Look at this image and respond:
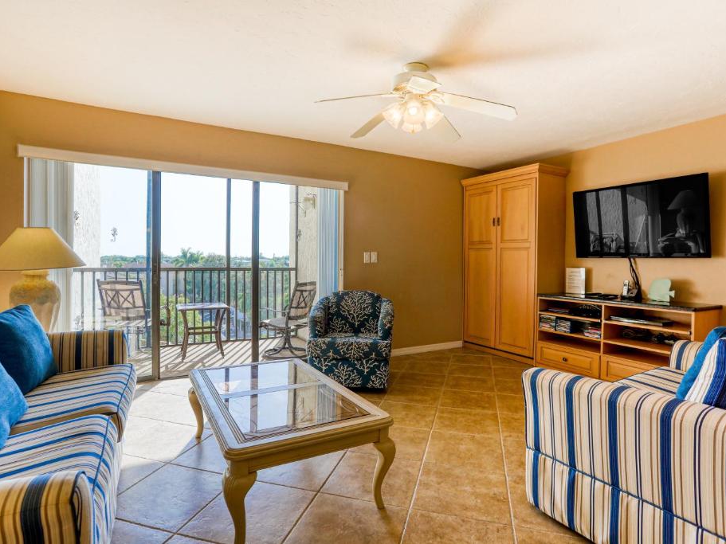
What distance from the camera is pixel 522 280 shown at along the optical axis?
173 inches

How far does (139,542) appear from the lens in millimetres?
1608

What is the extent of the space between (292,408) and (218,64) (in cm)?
211

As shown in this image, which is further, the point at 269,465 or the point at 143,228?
the point at 143,228

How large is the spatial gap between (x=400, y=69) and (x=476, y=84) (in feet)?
1.94

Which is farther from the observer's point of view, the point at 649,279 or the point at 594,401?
the point at 649,279

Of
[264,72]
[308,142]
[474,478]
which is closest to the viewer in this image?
[474,478]

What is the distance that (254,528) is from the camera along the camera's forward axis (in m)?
1.69

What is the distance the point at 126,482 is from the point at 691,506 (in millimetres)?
2362

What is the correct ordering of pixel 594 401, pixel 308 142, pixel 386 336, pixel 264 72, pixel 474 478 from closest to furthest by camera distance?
pixel 594 401, pixel 474 478, pixel 264 72, pixel 386 336, pixel 308 142

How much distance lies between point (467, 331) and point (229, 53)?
3.96 m

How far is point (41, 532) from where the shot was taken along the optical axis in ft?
2.77

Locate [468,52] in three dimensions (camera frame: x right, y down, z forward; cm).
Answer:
(61, -125, 230)

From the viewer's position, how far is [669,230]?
3472 millimetres

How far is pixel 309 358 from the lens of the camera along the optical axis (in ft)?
11.3

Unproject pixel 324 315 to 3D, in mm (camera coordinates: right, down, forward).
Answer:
(-354, 401, 3790)

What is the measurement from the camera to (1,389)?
1521mm

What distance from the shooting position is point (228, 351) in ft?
14.6

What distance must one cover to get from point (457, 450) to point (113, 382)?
6.28ft

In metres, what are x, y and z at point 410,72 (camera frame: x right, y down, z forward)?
(0.27, -1.16, 2.36)

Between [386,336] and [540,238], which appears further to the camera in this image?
[540,238]

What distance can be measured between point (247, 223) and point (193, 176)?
0.65 m

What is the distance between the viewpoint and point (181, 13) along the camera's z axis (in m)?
2.02
